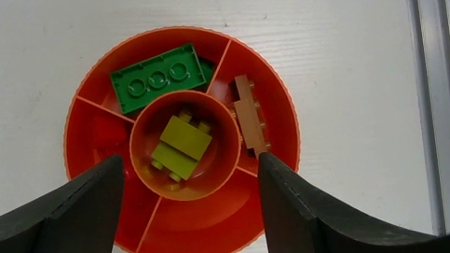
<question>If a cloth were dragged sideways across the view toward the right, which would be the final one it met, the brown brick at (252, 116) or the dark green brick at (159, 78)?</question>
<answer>the brown brick</answer>
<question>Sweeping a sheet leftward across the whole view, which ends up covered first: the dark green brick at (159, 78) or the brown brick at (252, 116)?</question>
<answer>the brown brick</answer>
